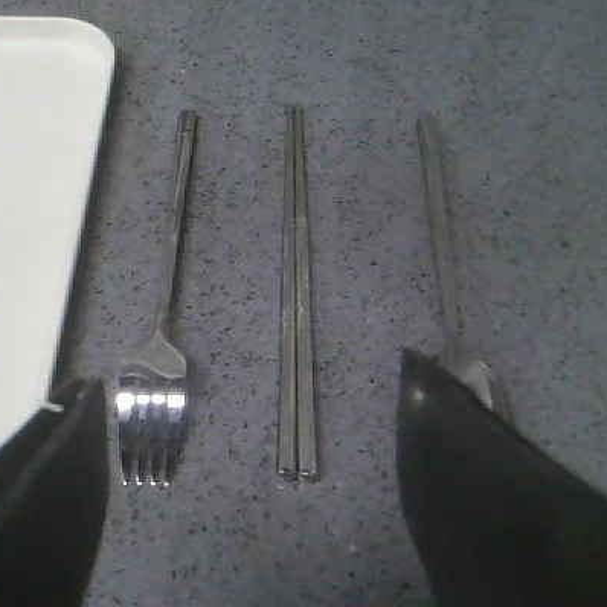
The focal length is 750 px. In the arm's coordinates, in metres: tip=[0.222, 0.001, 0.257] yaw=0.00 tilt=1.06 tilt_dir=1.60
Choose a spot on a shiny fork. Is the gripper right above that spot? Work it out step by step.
Shiny fork: at (150, 401)
Where the gripper would land: below the image
Error right in the image ≈ -0.047 m
Error up in the image ≈ 0.078 m
Image right, in the arm's axes = (cos(yaw), sin(yaw)) = (cos(0.00), sin(0.00)) = (1.000, 0.000)
Image up, in the arm's axes = (-sin(yaw), cos(yaw)) = (0.000, 1.000)
Move = error right × image right + error up × image up = -0.047 × (1.000, 0.000) + 0.078 × (0.000, 1.000) = (-0.047, 0.078) m
Goal = tip + move = (0.222, 0.001) + (-0.047, 0.078) = (0.175, 0.079) m
Distance to move = √((-0.047)² + 0.078²) = 0.091 m
Lined up (within 0.02 m)? 0.091 ≥ 0.02, so no
